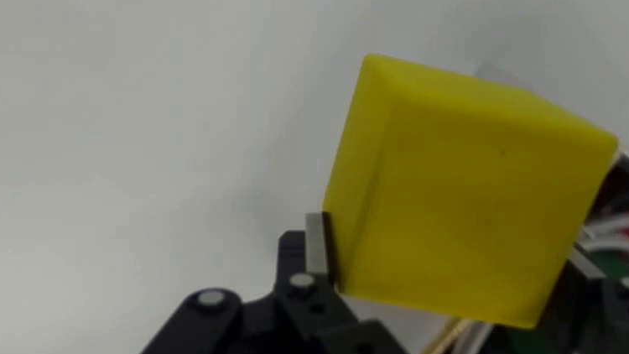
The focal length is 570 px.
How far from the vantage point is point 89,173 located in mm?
267

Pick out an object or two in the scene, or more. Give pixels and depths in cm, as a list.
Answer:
- block [463, 199]: 13.3 cm

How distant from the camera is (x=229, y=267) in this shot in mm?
321

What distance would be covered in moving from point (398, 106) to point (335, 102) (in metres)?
0.167

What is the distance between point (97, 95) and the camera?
250 mm

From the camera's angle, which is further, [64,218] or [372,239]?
[64,218]

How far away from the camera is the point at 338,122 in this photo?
11.69 inches

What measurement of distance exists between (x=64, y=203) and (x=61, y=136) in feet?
0.116

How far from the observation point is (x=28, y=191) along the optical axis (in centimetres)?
26.2

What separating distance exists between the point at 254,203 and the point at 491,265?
0.182 metres

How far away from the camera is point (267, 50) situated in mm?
265

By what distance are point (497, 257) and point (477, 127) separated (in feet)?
0.111

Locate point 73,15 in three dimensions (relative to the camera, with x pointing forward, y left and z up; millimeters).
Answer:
(231, 97, 65)

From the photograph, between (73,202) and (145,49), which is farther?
(73,202)

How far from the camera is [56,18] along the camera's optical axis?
9.04 inches

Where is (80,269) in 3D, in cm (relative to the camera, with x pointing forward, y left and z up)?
(29.2, 12.0, -4.7)

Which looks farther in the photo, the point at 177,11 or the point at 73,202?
the point at 73,202

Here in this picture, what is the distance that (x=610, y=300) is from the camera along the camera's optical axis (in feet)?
0.405
